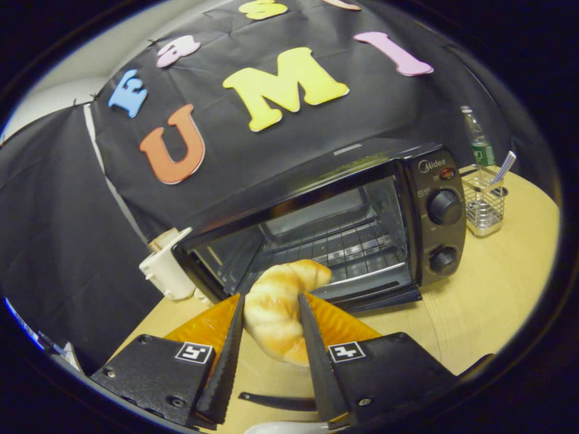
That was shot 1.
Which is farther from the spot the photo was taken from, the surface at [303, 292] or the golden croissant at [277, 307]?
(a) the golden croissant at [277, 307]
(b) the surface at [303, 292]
b
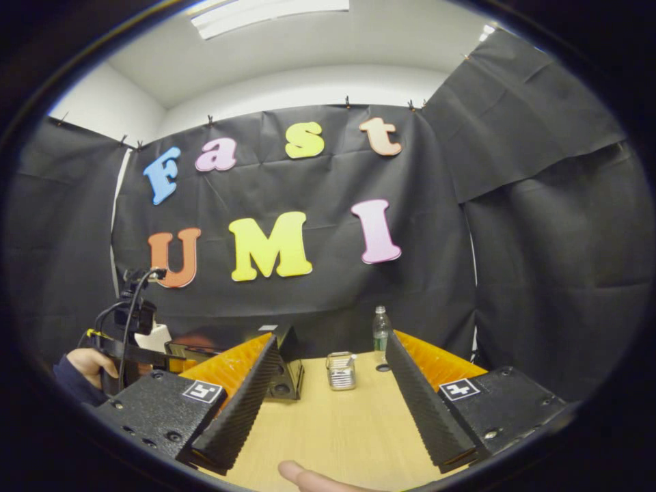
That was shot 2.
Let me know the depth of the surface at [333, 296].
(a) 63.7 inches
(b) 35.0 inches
b
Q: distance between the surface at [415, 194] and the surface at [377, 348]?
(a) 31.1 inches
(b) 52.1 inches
a
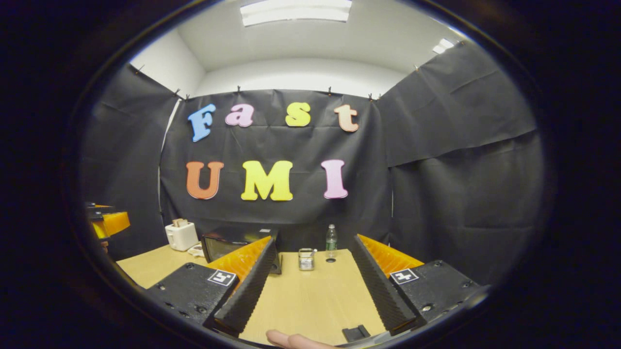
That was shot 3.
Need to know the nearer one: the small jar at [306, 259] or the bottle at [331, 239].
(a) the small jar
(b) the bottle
a
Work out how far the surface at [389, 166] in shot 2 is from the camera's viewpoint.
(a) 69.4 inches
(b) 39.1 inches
b
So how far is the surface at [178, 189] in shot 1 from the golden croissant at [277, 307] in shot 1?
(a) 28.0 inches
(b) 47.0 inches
a
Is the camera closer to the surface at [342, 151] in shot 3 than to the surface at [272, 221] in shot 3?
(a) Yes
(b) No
b
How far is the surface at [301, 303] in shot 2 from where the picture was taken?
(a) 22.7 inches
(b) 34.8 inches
b
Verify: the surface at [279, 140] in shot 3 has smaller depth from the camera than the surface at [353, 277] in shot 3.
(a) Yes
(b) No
b
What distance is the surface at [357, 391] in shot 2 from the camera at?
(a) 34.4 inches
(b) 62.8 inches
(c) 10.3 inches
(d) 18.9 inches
d
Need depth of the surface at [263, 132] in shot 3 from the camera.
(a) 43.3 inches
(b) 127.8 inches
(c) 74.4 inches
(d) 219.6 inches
a
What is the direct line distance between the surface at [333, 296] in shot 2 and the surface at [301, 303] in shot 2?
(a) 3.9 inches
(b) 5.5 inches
b
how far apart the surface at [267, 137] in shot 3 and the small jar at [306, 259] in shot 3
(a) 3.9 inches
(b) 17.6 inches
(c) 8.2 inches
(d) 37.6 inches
d
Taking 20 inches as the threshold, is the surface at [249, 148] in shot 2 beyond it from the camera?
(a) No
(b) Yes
b
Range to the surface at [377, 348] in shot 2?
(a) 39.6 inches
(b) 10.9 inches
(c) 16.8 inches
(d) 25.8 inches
d
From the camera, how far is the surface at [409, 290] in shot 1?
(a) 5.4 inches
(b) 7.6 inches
b
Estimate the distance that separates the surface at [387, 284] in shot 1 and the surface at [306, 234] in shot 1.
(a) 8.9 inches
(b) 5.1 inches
a
